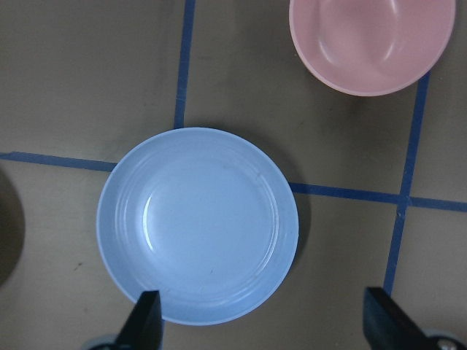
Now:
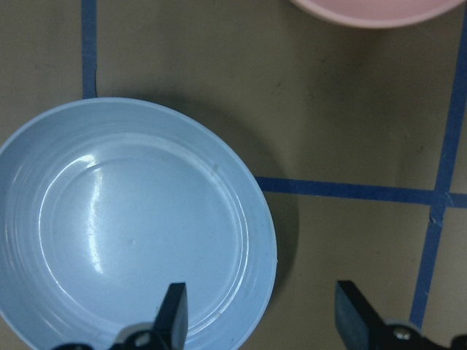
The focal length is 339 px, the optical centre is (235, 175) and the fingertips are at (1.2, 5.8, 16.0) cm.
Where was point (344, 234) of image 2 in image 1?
[341, 221]
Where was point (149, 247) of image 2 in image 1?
[210, 227]
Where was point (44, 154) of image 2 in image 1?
[148, 161]
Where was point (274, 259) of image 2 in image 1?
[296, 236]
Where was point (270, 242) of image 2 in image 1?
[294, 225]
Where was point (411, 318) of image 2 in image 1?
[385, 284]
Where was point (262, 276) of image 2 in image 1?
[287, 248]
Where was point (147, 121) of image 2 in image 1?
[218, 142]
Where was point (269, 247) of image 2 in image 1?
[293, 228]
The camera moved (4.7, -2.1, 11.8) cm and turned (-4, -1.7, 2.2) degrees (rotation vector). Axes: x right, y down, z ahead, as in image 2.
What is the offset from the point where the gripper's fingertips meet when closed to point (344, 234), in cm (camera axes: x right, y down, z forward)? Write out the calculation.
Same point in image 1: (341, 221)
Lens distortion: small
Corrected for the turn = (341, 221) rotated by (4, 1.7, -2.2) degrees = (353, 193)
Disparity in y = 193 - 234 = -41 px
Pixels from centre = 193 - 175 = 18 px
Depth = (focal length * move down - pixels from centre * move ahead) / disparity = (339 * (-2.1) - 18 * 11.8) / (-41) = (-711.9 - 212.4) / (-41) = -924.3 / (-41) = 22.5 cm
Right of the camera = (x - centre x) * depth / focal length = (344 - 235) * 22.5 / 339 = 7.2 cm
Down from the camera = (y - centre y) * depth / focal length = (234 - 175) * 22.5 / 339 = 3.9 cm
Offset = (right, down, depth) - fingertips = (7.2, 3.9, 22.5) - (1.2, 5.8, 16.0) = (6.0, -1.9, 6.5) cm
Between the fingers? no
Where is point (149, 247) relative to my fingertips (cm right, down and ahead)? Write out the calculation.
Same point in image 1: (210, 227)
Lens distortion: small
Corrected for the turn = (210, 227) rotated by (4, 1.7, -2.2) degrees = (222, 204)
Disparity in x = 222 - 149 = 73 px
Pixels from centre = 222 - 235 = -13 px
Depth = (focal length * move right - pixels from centre * move ahead) / disparity = (339 * 4.7 - (-13) * 11.8) / 73 = (1593.3 - (-153.4)) / 73 = 1746.7 / 73 = 23.9 cm
Right of the camera = (x - centre x) * depth / focal length = (149 - 235) * 23.9 / 339 = -6.1 cm
Down from the camera = (y - centre y) * depth / focal length = (247 - 175) * 23.9 / 339 = 5.1 cm
Offset = (right, down, depth) - fingertips = (-6.1, 5.1, 23.9) - (1.2, 5.8, 16.0) = (-7.3, -0.7, 7.9) cm
Between the fingers? no
